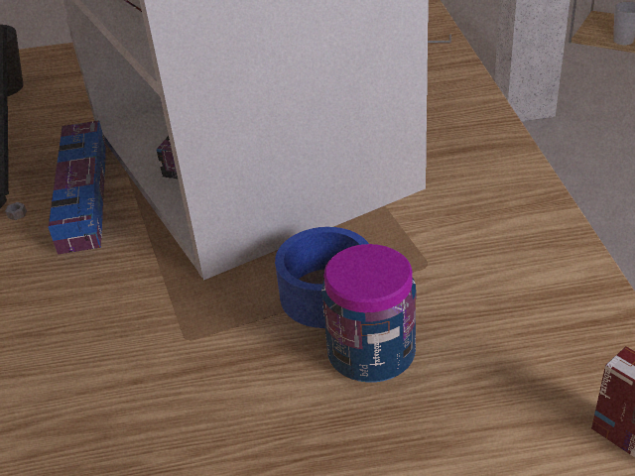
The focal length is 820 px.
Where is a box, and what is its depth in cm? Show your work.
Location: (78, 188)
Endpoints: (53, 186), (103, 189)
Apparent size = √((103 − 53)² + (189 − 186)²) = 50 px
Physical size ≈ 5.5 cm
Distance from the camera = focal length × physical size ÷ apparent size = 820 × 5.5 ÷ 50 = 90.2 cm
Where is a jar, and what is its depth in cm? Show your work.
Location: (369, 312)
Endpoints: (368, 244), (368, 382)
Apparent size = 382 − 244 = 138 px
Physical size ≈ 11.8 cm
Distance from the camera = focal length × physical size ÷ apparent size = 820 × 11.8 ÷ 138 = 70.1 cm
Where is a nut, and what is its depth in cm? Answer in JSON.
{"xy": [16, 211], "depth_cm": 93.2}
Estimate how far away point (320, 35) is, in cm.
74.6
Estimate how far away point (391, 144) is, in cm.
86.3
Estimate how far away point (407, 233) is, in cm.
86.6
